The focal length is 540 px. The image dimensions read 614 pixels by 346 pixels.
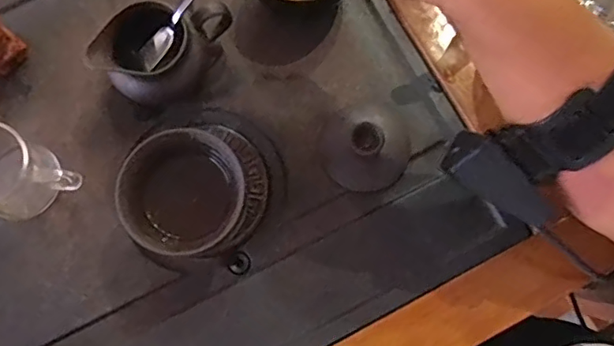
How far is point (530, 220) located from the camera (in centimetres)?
32.4

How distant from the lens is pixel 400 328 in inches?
14.76

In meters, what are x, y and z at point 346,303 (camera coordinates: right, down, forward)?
(0.028, 0.093, 0.383)

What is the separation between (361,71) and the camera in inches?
16.88

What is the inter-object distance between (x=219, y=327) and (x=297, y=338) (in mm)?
57

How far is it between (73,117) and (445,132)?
0.955 ft

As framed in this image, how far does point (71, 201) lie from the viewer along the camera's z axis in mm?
410

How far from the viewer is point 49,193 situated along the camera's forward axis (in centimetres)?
40.9

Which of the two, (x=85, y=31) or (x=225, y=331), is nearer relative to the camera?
(x=225, y=331)

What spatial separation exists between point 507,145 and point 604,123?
5.0cm

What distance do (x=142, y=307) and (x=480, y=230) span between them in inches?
10.02

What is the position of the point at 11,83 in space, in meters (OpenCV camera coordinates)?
(-0.237, -0.072, 0.432)

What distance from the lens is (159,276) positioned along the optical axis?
39.9 centimetres

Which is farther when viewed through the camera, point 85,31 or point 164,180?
point 85,31

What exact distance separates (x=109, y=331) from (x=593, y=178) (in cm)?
33.4

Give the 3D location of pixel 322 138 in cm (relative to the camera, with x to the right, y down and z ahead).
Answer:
(1.2, -2.6, 41.5)

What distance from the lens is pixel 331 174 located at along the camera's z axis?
41.1cm

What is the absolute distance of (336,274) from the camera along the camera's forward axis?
388 mm

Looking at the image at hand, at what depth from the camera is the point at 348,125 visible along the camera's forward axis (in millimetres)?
414

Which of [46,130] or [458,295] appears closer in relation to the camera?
[458,295]

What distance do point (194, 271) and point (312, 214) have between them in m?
0.098
